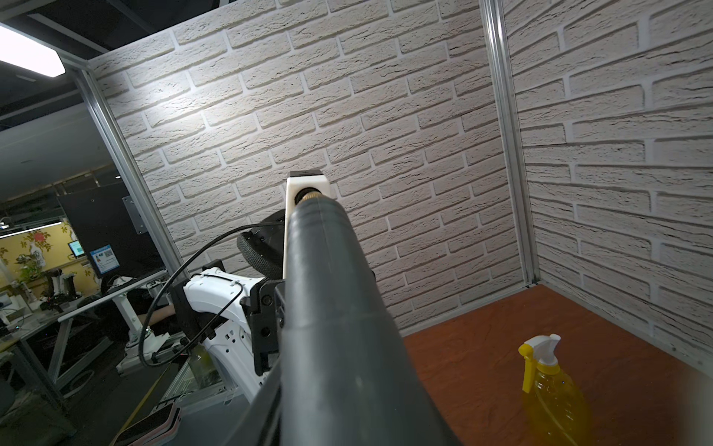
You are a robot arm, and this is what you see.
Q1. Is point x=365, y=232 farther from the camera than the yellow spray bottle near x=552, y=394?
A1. Yep.

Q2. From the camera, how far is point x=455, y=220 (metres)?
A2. 0.781 m.

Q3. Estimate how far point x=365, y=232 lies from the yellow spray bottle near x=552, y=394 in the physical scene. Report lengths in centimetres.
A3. 50.7 cm.

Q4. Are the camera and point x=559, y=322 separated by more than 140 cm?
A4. Nope.

